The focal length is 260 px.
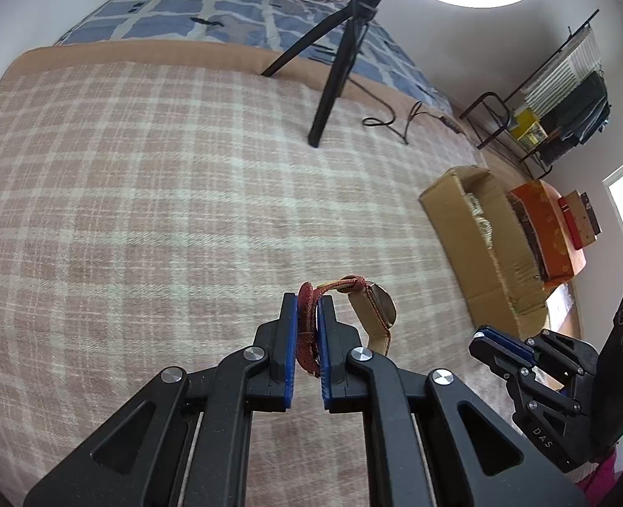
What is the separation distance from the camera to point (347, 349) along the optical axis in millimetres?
87

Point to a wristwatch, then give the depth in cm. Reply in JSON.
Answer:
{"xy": [376, 312], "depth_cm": 14.1}

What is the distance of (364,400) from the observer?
6.9 centimetres

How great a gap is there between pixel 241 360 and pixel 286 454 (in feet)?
0.465

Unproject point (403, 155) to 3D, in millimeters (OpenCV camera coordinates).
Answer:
(138, -143, 356)

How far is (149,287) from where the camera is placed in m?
0.160

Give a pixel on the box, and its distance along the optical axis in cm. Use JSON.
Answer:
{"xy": [455, 218], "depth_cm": 28.0}

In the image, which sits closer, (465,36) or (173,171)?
(173,171)

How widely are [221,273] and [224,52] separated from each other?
12.67 inches

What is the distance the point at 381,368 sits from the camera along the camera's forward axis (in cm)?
7.4

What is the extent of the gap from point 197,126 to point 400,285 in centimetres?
26.1

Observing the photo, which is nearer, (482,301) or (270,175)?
(270,175)

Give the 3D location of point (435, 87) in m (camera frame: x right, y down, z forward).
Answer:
(0.971, -1.249, 1.579)

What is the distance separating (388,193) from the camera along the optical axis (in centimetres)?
30.4

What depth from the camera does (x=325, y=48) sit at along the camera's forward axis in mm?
454

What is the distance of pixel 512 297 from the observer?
1.158 ft

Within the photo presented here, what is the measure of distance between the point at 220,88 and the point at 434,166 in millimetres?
344

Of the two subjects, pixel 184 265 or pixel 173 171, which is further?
pixel 173 171

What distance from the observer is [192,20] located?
315mm
